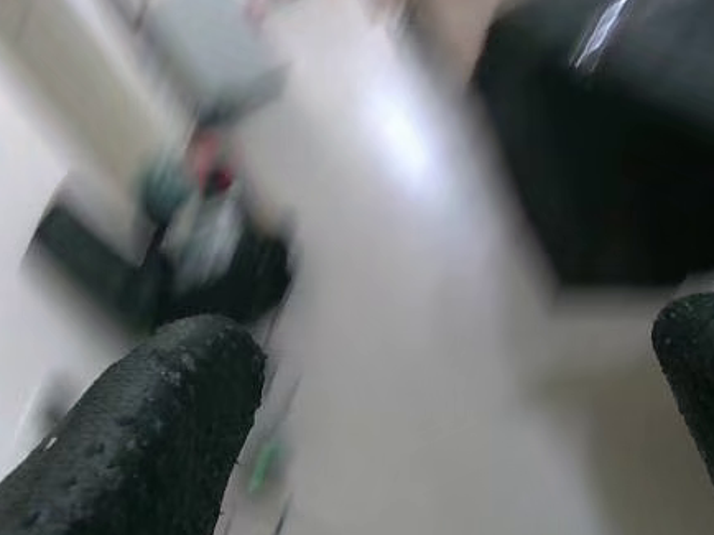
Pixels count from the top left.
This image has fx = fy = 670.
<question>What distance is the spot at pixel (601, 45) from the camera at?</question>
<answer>64.8 cm.</answer>
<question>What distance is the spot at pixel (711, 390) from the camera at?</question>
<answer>8.4 cm.</answer>
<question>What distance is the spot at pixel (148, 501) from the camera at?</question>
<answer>6.8 cm.</answer>
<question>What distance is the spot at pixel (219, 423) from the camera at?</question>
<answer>8.8 cm.</answer>
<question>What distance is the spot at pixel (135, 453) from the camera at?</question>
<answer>6.8 cm.</answer>
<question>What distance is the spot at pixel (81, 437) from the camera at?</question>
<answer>6.9 cm.</answer>
